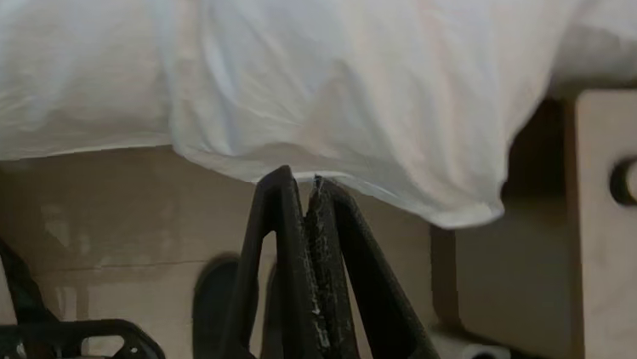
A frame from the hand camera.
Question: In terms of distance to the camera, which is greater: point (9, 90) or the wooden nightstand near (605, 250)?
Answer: the wooden nightstand near (605, 250)

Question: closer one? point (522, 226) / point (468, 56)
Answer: point (468, 56)

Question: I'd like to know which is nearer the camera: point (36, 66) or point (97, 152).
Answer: point (36, 66)

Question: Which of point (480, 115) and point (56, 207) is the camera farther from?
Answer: point (56, 207)

